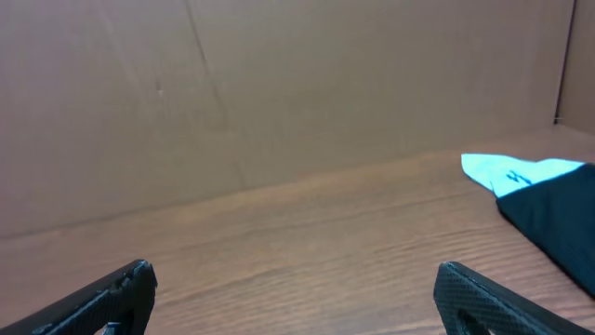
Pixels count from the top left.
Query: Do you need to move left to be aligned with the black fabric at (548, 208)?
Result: no
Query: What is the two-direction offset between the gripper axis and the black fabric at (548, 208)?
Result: You'd move 32.4 cm to the right and 13.7 cm down.
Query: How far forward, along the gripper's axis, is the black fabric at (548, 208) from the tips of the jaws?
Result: 25.6 cm from the fingertips.
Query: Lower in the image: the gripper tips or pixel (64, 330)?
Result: In the image, pixel (64, 330) appears lower than the gripper tips.
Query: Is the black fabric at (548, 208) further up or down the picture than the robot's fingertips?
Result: In the picture, the black fabric at (548, 208) appears further up.
